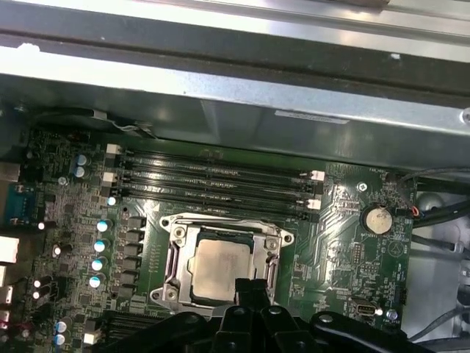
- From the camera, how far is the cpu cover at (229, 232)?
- I'd say 21.9 cm.
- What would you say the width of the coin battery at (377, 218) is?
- 2.3 cm
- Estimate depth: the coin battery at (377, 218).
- Close to 21.8 cm.
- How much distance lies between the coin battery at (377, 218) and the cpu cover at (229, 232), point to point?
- Roughly 11.2 cm.
